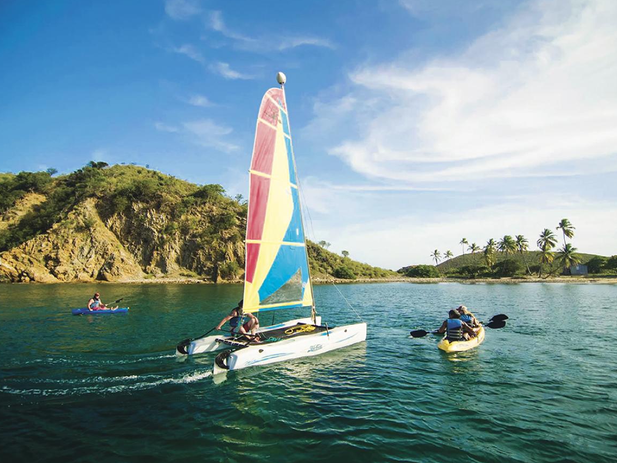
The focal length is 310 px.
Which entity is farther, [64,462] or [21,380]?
[21,380]

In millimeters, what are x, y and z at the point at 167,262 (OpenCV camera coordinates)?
(-31275, 7035, 70084)

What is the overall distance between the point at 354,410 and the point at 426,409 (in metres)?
2.11

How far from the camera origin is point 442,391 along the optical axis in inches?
399

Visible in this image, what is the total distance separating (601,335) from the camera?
59.2 ft

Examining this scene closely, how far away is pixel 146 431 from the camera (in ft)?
24.9

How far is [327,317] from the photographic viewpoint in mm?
25772

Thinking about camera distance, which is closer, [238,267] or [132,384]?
[132,384]

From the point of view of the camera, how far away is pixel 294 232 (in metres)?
15.5

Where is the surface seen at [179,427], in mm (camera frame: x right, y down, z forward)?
(-3198, 4892, 7842)

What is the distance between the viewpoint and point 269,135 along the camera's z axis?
14.4 meters

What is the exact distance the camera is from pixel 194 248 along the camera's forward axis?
73135 mm

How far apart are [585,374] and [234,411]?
13039mm

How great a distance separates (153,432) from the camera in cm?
757

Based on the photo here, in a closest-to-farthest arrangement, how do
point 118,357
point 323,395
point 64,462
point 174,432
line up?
point 64,462
point 174,432
point 323,395
point 118,357

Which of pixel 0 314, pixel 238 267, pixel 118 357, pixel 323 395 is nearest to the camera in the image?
pixel 323 395

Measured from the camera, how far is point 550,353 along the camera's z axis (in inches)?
564

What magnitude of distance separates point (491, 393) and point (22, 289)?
190 ft

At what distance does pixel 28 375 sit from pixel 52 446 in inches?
249

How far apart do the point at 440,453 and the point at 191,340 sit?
10.7 m

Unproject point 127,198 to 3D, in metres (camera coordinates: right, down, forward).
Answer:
(-42.94, -7.85, 75.17)

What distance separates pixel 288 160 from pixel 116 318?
733 inches

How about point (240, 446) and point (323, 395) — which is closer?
point (240, 446)
